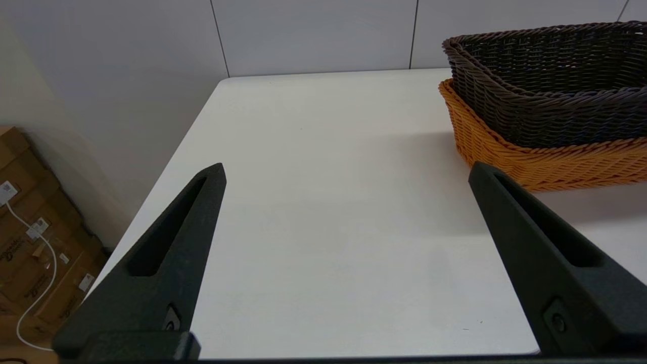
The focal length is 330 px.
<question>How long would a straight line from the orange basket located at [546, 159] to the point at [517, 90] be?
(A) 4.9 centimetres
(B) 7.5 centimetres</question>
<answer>B</answer>
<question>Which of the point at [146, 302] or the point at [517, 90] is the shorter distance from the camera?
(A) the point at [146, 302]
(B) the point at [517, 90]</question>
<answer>A</answer>
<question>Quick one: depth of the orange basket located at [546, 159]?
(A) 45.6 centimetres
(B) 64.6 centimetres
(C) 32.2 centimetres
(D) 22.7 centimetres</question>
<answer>C</answer>
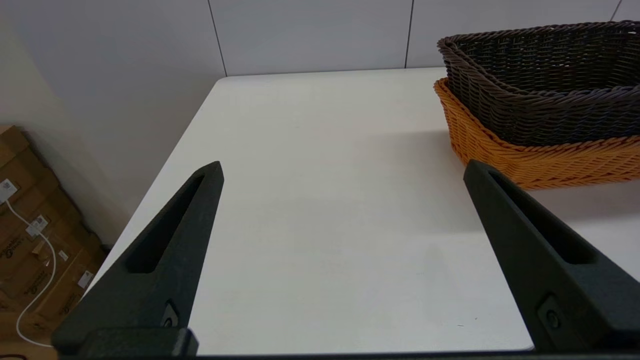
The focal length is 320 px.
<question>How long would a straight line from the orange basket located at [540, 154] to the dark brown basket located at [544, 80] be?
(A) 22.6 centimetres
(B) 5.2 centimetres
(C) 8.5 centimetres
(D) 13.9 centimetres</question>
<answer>A</answer>
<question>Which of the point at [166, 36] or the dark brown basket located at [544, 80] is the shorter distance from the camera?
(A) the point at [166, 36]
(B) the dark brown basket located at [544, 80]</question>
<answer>B</answer>
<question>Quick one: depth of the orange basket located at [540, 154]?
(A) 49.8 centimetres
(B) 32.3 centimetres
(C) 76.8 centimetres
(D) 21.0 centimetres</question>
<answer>B</answer>
